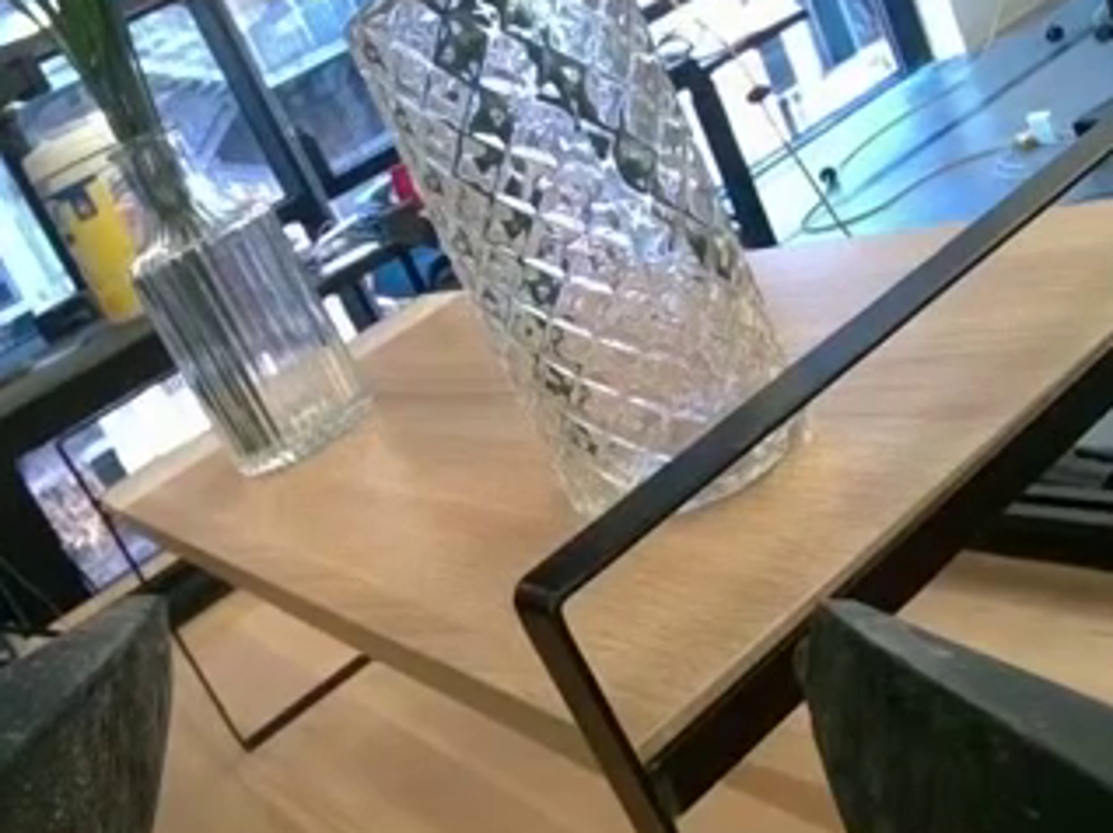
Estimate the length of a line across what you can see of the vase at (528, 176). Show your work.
True span ≈ 5.6 cm
Endpoints: (431, 223), (678, 106)
Span in the image = √((678 − 431)² + (223 − 106)²) = 273 px
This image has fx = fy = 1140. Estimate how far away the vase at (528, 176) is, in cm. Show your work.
Distance from the camera = focal length × true span / span in the image = 1140 × 5.6 / 273 = 23.4 cm
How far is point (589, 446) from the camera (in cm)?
24.5
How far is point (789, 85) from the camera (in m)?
3.669
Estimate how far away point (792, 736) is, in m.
0.391
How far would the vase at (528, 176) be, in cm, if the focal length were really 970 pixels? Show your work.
Distance from the camera = focal length × true span / span in the image = 970 × 5.6 / 273 = 19.9 cm
